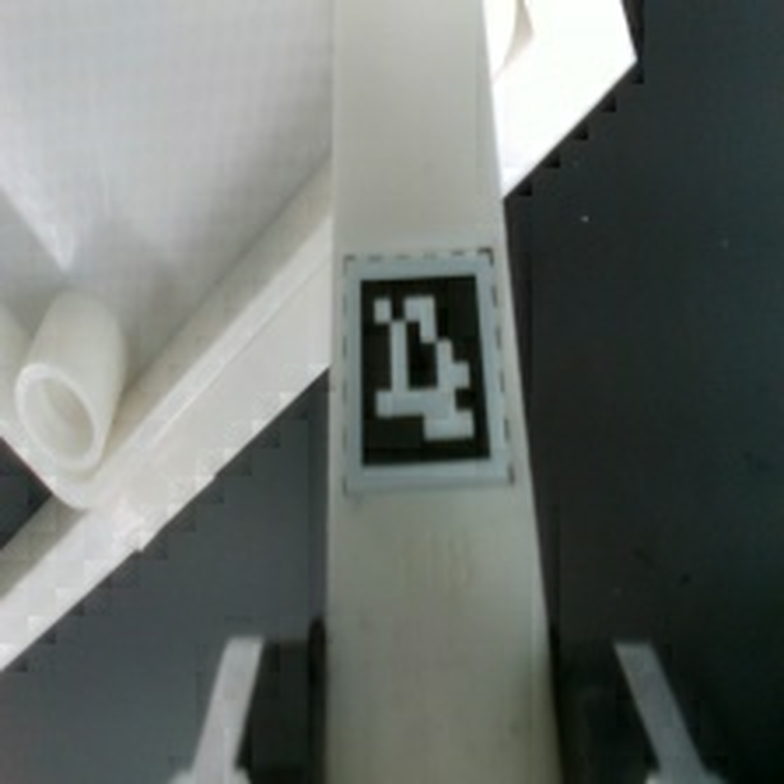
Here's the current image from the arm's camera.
Operator: Could you tell me the width of the square tag seen at <425, 407>, in inches? Tell me briefly.
Robot: About 0.9 in across.
